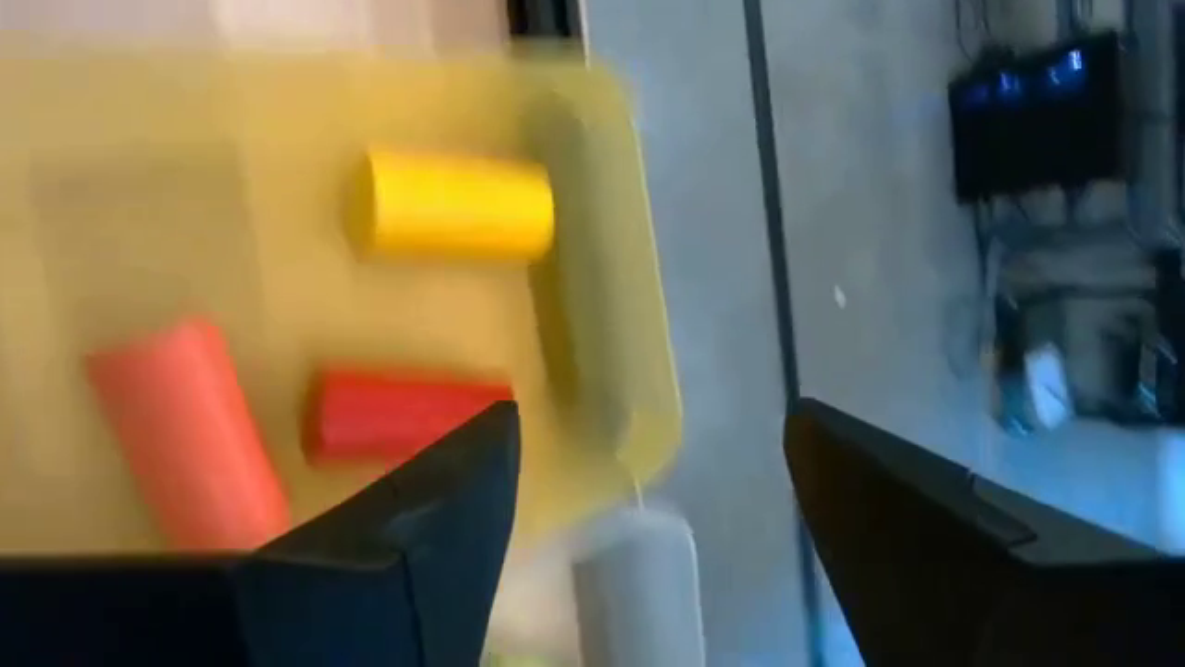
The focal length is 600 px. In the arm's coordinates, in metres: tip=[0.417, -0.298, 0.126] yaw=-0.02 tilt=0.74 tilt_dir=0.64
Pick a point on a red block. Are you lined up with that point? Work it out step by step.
Red block: pixel (400, 415)
Spot straight below the gripper: (439, 408)
Offset right in the picture ≈ -0.012 m
Offset up in the picture ≈ -0.002 m
Picture right, in the arm's axes = (cos(yaw), sin(yaw)) = (cos(-0.02), sin(-0.02)) = (1.000, -0.020)
Picture up, in the arm's axes = (-sin(yaw), cos(yaw)) = (0.020, 1.000)
Move = offset right × picture right + offset up × picture up = -0.012 × (1.000, -0.020) + (-0.002) × (0.020, 1.000) = (-0.012, -0.002) m
Target = tip + move = (0.417, -0.298) + (-0.012, -0.002) = (0.405, -0.300) m
Distance to move = √((-0.012)² + (-0.002)²) = 0.012 m
Lined up (within 0.02 m)? 0.012 < 0.02, so yes
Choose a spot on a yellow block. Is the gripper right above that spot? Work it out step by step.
Yellow block: pixel (456, 204)
Spot straight below the gripper: (439, 408)
Offset right in the picture ≈ 0.000 m
Offset up in the picture ≈ 0.062 m
Picture right, in the arm's axes = (cos(yaw), sin(yaw)) = (cos(-0.02), sin(-0.02)) = (1.000, -0.020)
Picture up, in the arm's axes = (-sin(yaw), cos(yaw)) = (0.020, 1.000)
Move = offset right × picture right + offset up × picture up = 0.000 × (1.000, -0.020) + 0.062 × (0.020, 1.000) = (0.001, 0.062) m
Target = tip + move = (0.417, -0.298) + (0.001, 0.062) = (0.418, -0.236) m
Distance to move = √(0.001² + 0.062²) = 0.062 m
Lined up (within 0.02 m)? 0.062 ≥ 0.02, so no
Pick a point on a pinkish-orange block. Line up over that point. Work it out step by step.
Pinkish-orange block: pixel (186, 432)
Spot straight below the gripper: (439, 408)
Offset right in the picture ≈ -0.067 m
Offset up in the picture ≈ -0.004 m
Picture right, in the arm's axes = (cos(yaw), sin(yaw)) = (cos(-0.02), sin(-0.02)) = (1.000, -0.020)
Picture up, in the arm's axes = (-sin(yaw), cos(yaw)) = (0.020, 1.000)
Move = offset right × picture right + offset up × picture up = -0.067 × (1.000, -0.020) + (-0.004) × (0.020, 1.000) = (-0.067, -0.003) m
Target = tip + move = (0.417, -0.298) + (-0.067, -0.003) = (0.350, -0.301) m
Distance to move = √((-0.067)² + (-0.003)²) = 0.067 m
Lined up before moving (within 0.02 m)? 0.067 ≥ 0.02, so no
